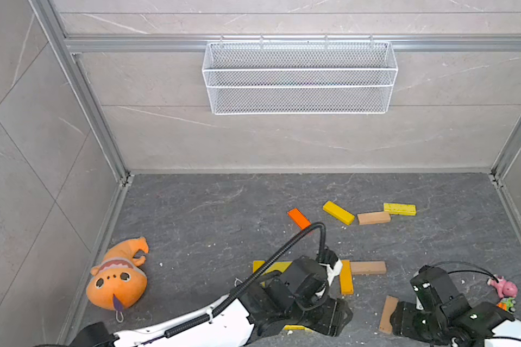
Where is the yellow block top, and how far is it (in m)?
(339, 213), 1.120 m
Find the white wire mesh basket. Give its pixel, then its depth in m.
(340, 85), 0.952 m
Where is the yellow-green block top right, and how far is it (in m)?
(391, 208), 1.128 m
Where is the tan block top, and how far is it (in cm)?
(366, 218), 111.3 cm
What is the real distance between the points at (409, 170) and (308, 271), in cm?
76.7
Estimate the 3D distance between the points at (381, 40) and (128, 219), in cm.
82.0
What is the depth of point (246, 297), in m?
0.586
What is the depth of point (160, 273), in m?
1.006
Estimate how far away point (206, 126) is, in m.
1.143
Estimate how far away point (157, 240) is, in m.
1.072
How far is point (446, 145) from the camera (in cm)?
119.8
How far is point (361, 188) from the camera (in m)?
1.194
